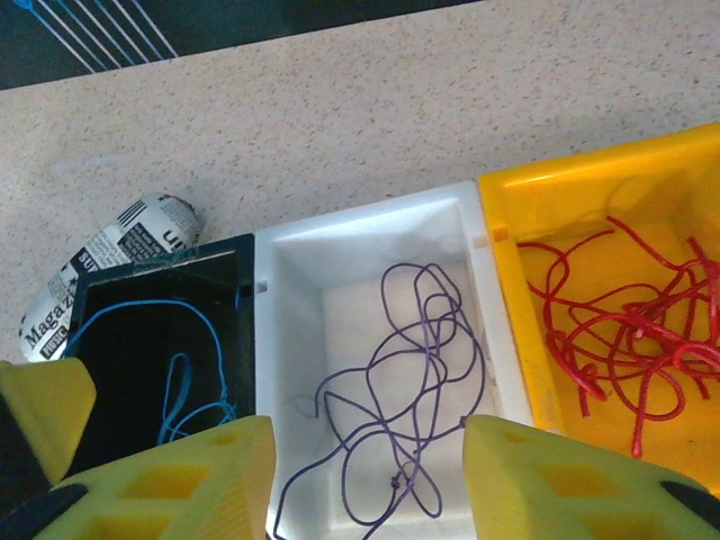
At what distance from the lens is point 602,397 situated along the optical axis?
219mm

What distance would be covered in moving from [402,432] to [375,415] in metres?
0.019

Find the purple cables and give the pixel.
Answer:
[416, 370]

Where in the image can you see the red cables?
(630, 326)

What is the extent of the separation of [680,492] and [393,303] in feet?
0.745

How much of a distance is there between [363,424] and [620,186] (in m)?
0.190

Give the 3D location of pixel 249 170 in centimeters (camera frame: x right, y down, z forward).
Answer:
(-9.4, -8.7, 36.7)

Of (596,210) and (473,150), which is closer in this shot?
(596,210)

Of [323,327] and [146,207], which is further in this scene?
[146,207]

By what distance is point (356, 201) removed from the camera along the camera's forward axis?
0.327 m

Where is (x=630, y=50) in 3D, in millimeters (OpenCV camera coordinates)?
(191, -160, 310)

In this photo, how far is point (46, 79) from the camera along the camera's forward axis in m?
0.500

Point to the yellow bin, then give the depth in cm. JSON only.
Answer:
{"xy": [586, 185], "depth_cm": 21.0}

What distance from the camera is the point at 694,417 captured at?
0.220 m

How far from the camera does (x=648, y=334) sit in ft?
0.750

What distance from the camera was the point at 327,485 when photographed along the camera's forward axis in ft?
0.845

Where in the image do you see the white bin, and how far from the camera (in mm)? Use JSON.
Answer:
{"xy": [360, 242], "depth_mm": 238}

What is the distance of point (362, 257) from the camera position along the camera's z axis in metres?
0.255

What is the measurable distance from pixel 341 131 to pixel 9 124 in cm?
41.0

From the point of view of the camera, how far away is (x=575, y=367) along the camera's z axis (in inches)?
8.98

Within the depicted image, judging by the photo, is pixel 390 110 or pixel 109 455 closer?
pixel 109 455
